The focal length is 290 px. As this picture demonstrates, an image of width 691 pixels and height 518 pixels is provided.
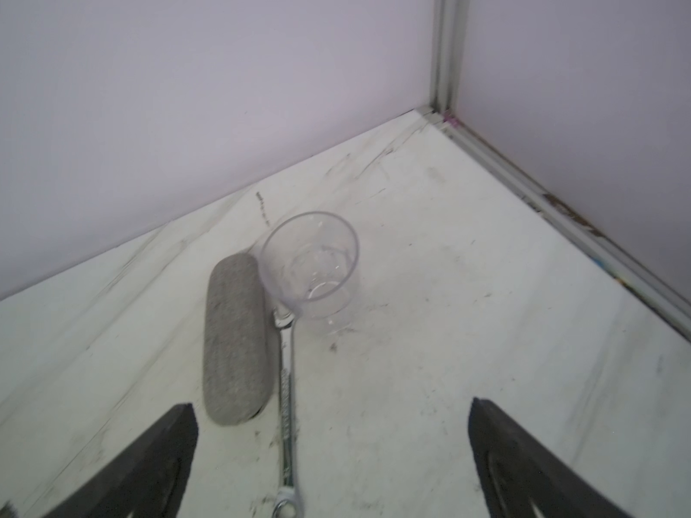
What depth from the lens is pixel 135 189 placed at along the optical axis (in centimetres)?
38.4

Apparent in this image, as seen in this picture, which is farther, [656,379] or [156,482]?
[656,379]

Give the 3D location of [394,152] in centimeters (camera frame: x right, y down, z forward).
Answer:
(6.9, -14.4, 41.8)

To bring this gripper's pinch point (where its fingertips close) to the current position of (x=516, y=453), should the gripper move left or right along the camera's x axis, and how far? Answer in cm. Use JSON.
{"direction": "right", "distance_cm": 4.9}

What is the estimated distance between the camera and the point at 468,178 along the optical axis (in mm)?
371

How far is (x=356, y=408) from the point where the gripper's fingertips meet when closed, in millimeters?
173

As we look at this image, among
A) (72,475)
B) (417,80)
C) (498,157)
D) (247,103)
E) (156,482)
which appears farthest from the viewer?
(417,80)

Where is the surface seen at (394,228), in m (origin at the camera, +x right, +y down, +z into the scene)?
(0.056, -0.035, 0.347)

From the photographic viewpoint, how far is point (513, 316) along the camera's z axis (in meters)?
0.275

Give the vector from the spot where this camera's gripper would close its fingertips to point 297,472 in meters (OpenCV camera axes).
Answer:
(-0.032, 0.110, 0.137)

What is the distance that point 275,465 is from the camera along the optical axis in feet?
0.783

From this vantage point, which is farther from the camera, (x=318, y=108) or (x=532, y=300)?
(x=318, y=108)

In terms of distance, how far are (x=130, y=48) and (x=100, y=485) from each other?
38.0 cm

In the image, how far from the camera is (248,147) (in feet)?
1.347

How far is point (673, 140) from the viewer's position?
25.8cm

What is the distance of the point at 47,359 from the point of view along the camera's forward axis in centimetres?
32.4

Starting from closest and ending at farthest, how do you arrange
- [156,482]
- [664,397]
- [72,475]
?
[156,482] < [664,397] < [72,475]

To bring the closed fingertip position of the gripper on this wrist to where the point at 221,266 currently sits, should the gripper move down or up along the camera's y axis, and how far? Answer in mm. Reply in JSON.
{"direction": "up", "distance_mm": 40}

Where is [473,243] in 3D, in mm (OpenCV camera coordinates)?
(137, -16, 321)

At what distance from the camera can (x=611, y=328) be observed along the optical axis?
0.258 meters

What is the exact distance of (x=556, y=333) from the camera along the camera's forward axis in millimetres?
263

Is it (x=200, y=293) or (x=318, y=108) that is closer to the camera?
(x=200, y=293)

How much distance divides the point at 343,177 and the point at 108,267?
0.347 meters

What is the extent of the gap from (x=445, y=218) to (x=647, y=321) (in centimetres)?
18.5

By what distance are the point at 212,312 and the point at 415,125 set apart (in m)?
0.374

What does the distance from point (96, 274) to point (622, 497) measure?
0.570m
